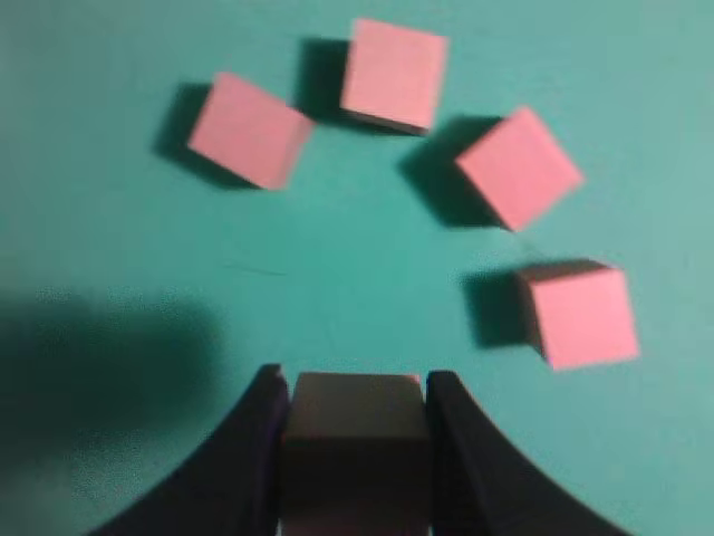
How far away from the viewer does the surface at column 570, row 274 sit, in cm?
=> 19.3
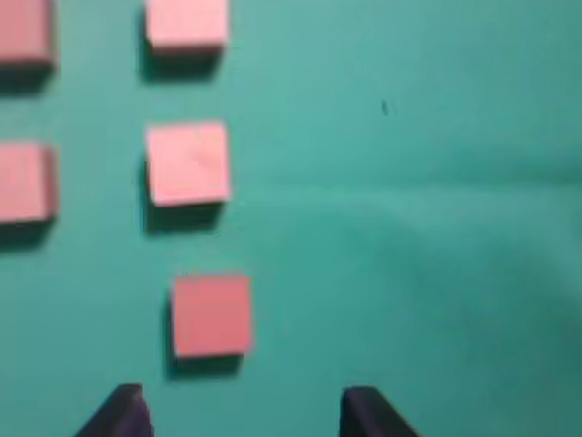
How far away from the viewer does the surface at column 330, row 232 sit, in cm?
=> 30.6
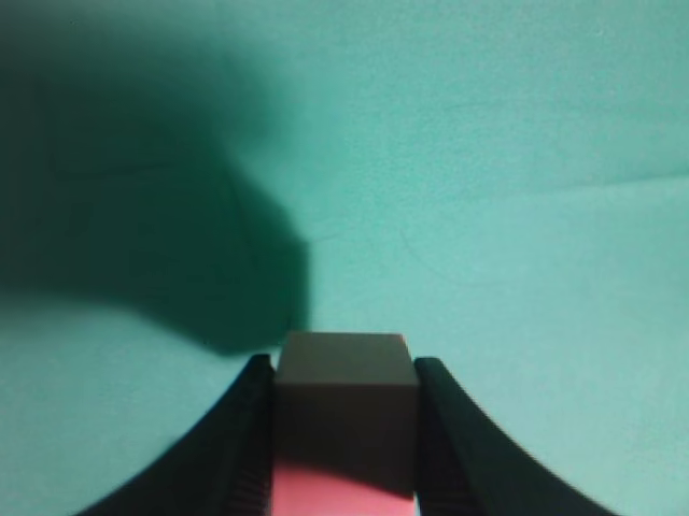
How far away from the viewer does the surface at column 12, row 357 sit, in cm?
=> 14.4
